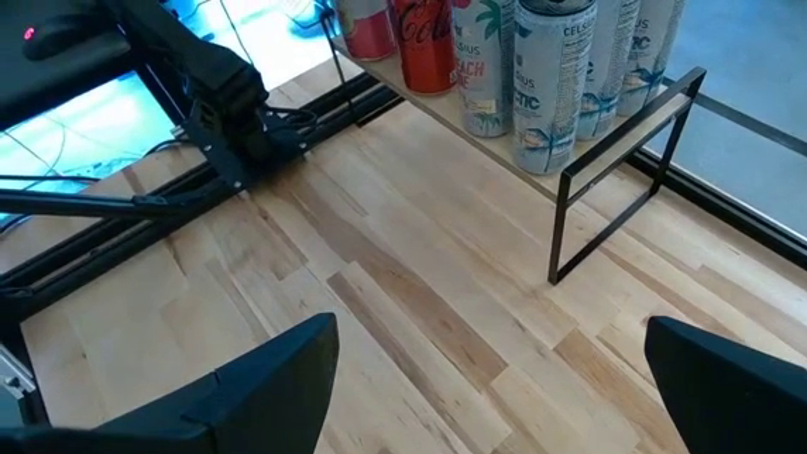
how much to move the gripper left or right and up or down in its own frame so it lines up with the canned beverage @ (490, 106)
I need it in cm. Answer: right 1.6 centimeters; up 3.5 centimeters
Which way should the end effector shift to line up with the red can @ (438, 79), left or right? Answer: left
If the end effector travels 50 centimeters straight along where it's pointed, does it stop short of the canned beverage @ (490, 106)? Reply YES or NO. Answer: NO
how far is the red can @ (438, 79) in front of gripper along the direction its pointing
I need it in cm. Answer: approx. 43.0 centimeters
